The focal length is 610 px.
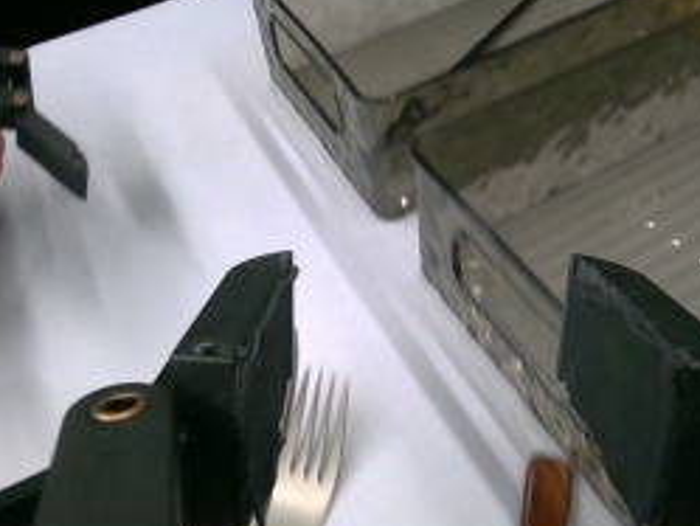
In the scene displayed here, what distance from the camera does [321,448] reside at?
23.7 centimetres

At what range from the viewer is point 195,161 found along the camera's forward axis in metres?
0.356

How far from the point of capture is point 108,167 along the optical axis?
0.363m

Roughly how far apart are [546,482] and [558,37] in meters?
0.187

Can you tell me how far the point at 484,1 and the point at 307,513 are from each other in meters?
0.351

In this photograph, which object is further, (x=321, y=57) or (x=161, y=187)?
(x=161, y=187)

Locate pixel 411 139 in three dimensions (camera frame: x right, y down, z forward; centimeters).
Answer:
(2.7, -5.5, 26.8)

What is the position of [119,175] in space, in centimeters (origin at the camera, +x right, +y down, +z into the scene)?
(-13.3, -5.1, 35.7)

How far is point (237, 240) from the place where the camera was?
0.313 metres

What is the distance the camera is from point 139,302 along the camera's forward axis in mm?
297

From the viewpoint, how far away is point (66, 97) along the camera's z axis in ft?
1.354

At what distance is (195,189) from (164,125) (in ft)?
0.218

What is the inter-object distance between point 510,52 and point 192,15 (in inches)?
11.45

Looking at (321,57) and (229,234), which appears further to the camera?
(229,234)

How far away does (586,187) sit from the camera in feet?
0.997

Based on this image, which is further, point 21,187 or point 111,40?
point 111,40

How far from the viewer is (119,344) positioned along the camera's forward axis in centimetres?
28.4
